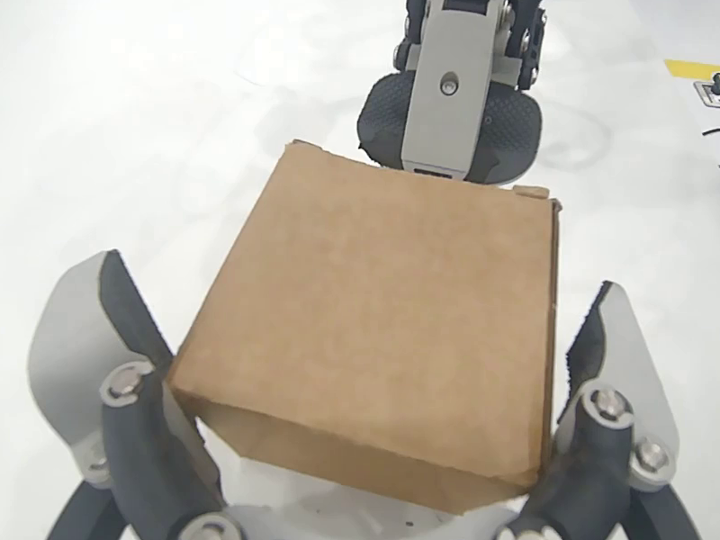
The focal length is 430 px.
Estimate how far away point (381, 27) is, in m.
0.330
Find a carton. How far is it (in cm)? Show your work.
Pixel: (382, 309)
Edge pixels: (206, 296), (552, 361)
Apparent size = √((552 − 206)² + (361 − 296)²) = 352 px
Physical size ≈ 8.0 cm
Depth = focal length × physical size ÷ apparent size = 430 × 8.0 ÷ 352 = 9.8 cm
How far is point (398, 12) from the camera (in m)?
0.345
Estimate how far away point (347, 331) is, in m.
0.094
